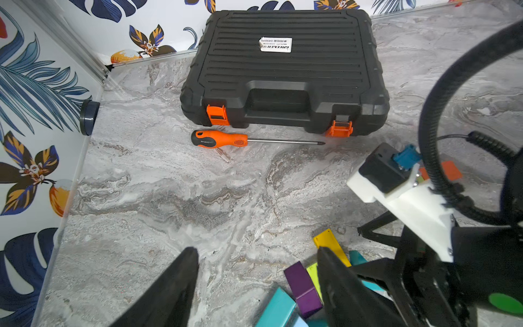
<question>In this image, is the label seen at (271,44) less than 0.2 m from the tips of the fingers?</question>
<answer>no</answer>
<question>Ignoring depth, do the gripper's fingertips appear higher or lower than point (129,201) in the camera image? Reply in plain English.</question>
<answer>In the camera image, the gripper's fingertips appear lower than point (129,201).</answer>
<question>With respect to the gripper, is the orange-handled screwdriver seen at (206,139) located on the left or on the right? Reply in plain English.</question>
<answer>Horizontally, the orange-handled screwdriver seen at (206,139) is offset from the gripper to the left.</answer>
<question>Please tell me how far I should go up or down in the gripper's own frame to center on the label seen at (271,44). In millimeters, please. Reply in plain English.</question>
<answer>The TCP, moving up or down in gripper coordinates to center on the label seen at (271,44), needs to go 106 mm up.</answer>
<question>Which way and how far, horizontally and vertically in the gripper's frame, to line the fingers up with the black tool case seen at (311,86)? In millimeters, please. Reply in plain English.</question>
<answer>To center the black tool case seen at (311,86) on the tool axis, the gripper moves 94 mm to the right and 43 mm up.</answer>
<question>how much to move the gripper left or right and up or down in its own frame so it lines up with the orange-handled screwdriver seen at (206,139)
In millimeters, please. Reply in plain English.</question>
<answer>The alignment correction needed for the orange-handled screwdriver seen at (206,139) in the end effector's frame is 98 mm to the left and 45 mm down.</answer>
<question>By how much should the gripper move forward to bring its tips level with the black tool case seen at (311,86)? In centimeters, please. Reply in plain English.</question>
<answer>The gripper's remaining advance to be level with the black tool case seen at (311,86) is 27.3 cm.</answer>
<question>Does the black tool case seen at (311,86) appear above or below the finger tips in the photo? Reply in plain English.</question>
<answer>In the photo, the black tool case seen at (311,86) is above the finger tips.</answer>
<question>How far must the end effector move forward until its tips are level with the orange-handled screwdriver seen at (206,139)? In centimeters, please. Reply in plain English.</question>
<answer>The remaining forward travel before the fingers are even with the orange-handled screwdriver seen at (206,139) is 26.2 cm.</answer>
